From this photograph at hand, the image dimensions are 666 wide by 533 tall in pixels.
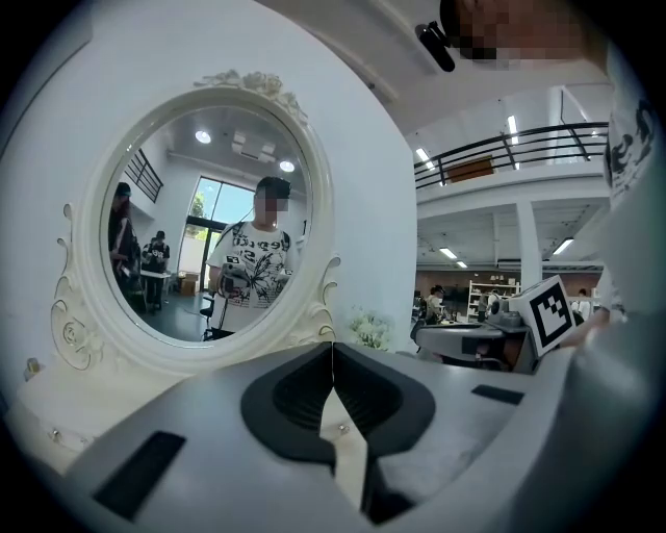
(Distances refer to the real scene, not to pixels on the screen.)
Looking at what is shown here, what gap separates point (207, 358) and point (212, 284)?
140 mm

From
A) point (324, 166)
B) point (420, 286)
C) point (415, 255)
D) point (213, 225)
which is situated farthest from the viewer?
point (420, 286)

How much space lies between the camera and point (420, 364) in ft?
0.223

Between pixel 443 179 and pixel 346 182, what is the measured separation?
2.952 metres

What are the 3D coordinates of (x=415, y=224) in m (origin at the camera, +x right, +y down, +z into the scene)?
(0.470, -0.239, 0.816)

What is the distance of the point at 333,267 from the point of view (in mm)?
382

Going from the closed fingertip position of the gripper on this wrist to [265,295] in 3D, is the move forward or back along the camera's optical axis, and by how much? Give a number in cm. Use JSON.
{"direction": "forward", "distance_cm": 20.2}

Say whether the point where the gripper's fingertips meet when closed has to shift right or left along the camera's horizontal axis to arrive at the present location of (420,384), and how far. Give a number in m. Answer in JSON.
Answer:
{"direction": "right", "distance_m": 0.030}

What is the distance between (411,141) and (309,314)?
564.9 centimetres

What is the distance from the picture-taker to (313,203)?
0.364 m

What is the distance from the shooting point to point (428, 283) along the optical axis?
5.027m

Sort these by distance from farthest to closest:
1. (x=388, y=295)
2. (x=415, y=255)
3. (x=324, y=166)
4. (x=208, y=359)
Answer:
(x=415, y=255), (x=388, y=295), (x=324, y=166), (x=208, y=359)

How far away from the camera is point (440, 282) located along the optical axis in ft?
16.176

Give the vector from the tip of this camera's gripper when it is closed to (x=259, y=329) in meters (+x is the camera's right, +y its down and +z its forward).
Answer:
(-0.153, 0.072, 0.172)

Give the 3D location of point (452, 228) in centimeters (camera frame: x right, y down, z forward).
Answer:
(247.1, -78.6, 275.8)

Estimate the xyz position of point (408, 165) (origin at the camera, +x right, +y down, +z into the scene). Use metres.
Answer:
(0.459, -0.618, 0.806)

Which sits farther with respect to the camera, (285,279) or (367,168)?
(367,168)

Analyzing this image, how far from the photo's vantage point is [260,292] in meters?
0.307

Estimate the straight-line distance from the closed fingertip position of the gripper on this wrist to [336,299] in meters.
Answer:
0.318

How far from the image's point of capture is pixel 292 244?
350 millimetres

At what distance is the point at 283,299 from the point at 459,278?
6.097 m

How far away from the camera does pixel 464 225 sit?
8.048 ft

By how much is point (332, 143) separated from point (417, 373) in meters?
0.563

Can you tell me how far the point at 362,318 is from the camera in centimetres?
39.3

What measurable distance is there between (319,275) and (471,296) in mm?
6548

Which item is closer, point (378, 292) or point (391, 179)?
point (378, 292)

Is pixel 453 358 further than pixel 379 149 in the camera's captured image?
No
